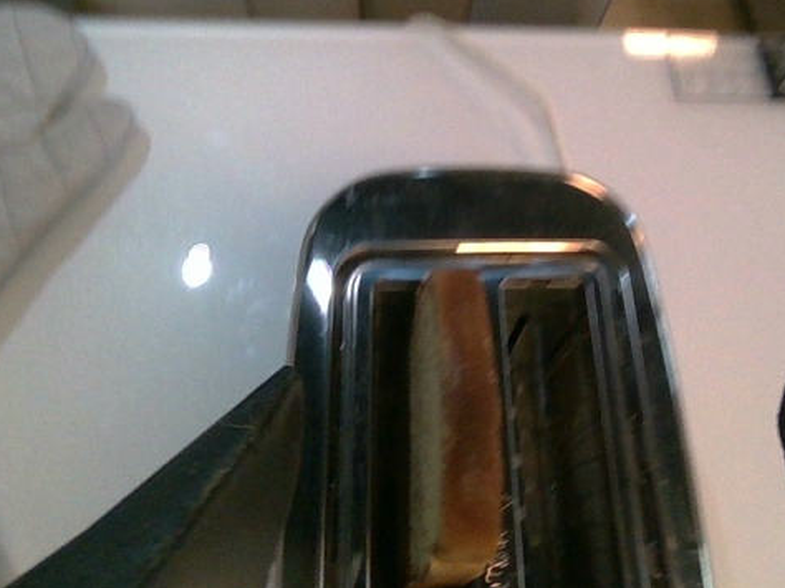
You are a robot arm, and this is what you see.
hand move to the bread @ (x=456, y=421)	2 cm left, then 8 cm down, then 7 cm forward
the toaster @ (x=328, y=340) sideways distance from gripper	7 cm left
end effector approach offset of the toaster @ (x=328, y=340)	13 cm
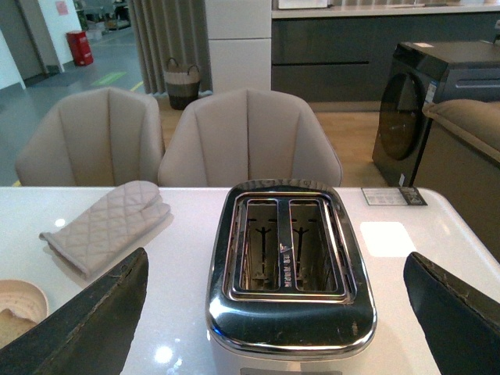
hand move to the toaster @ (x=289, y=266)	3 cm right, then 15 cm down, then 15 cm forward
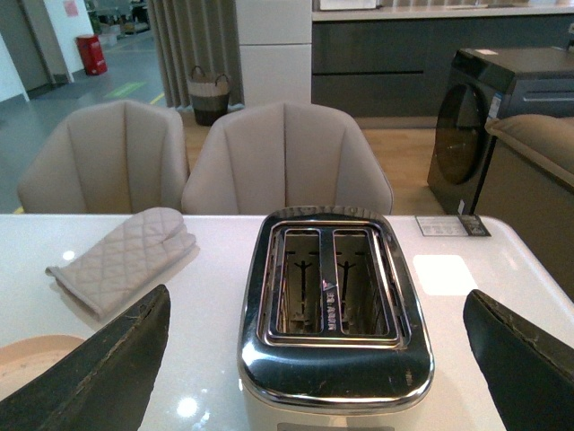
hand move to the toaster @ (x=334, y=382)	2 cm right, then 15 cm down, then 8 cm forward
